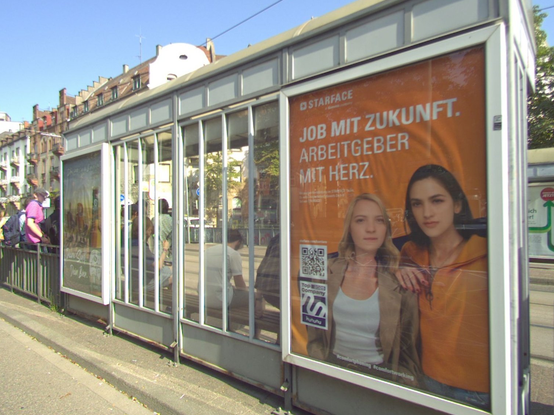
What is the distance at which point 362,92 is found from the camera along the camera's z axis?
2228 mm

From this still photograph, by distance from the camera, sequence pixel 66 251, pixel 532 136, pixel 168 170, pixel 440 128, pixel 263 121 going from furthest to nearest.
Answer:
pixel 66 251
pixel 168 170
pixel 263 121
pixel 440 128
pixel 532 136

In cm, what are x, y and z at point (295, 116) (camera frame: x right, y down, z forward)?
(12, -60, 251)

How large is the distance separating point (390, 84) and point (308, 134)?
57 cm

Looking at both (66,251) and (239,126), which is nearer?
(239,126)

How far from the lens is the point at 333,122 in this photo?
2343mm

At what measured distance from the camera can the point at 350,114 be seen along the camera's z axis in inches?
89.4

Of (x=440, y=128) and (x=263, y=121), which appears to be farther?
(x=263, y=121)

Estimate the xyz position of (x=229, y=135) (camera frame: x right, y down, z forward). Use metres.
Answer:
(-0.39, -0.57, 2.95)

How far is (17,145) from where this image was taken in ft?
212

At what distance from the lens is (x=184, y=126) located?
337cm

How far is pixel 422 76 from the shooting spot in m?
2.04

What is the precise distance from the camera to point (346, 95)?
2.30m

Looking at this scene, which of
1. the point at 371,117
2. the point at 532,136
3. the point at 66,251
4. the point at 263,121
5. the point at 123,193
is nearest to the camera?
the point at 532,136

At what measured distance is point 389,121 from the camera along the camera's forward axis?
2.12 meters

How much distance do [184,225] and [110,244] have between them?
1380 mm

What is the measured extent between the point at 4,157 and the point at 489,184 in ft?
292

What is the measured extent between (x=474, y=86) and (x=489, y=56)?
141 millimetres

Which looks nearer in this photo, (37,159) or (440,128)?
(440,128)

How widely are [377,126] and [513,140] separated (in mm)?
661

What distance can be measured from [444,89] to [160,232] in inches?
107

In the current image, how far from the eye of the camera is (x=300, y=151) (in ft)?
8.21

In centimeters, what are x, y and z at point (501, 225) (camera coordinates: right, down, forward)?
(104, 8, 179)
